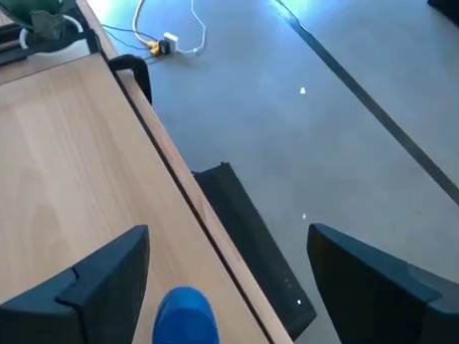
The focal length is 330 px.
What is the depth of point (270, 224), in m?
1.40
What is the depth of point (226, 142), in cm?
157.2
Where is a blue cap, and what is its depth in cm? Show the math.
Pixel: (183, 322)
Endpoints: (154, 323), (215, 323)
Size in the image = 215 - 154 = 61 px
True size ≈ 3.7 cm
Depth = focal length × true size / size in the image = 330 × 3.7 / 61 = 20.0 cm
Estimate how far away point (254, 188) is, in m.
1.47
